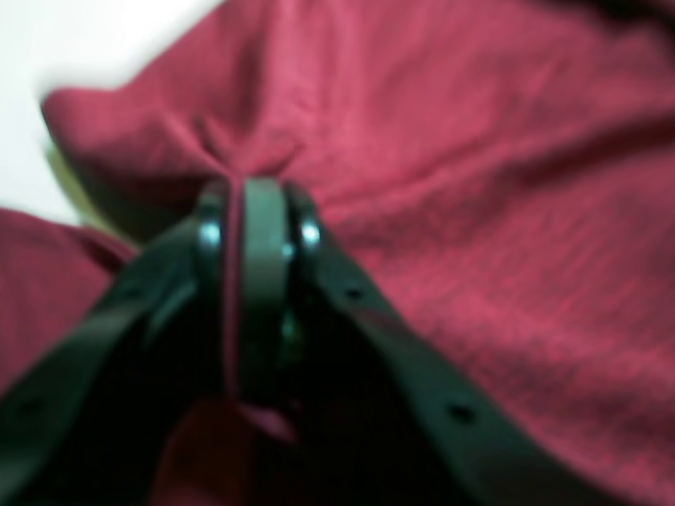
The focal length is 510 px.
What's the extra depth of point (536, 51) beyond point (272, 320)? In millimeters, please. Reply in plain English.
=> The offset in depth of point (536, 51) relative to point (272, 320) is 65 millimeters.
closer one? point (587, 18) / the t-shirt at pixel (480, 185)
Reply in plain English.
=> Of point (587, 18) and the t-shirt at pixel (480, 185), the camera is closer to the t-shirt at pixel (480, 185).
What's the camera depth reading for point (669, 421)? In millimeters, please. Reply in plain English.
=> Point (669, 421) lies at roughly 122 millimeters from the camera.
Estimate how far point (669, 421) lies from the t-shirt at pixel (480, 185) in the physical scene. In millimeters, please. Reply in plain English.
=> A string stretched from the t-shirt at pixel (480, 185) to point (669, 421) would measure 65 millimeters.
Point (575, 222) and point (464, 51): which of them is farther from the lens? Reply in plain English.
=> Comparing point (464, 51) and point (575, 222), the more distant object is point (464, 51).
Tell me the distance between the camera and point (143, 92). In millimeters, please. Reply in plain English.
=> The camera is separated from point (143, 92) by 152 millimeters.
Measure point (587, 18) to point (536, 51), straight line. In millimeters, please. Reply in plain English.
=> The distance from point (587, 18) to point (536, 51) is 20 millimeters.
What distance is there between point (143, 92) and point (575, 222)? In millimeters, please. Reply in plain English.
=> From point (143, 92) to point (575, 222) it is 126 millimeters.
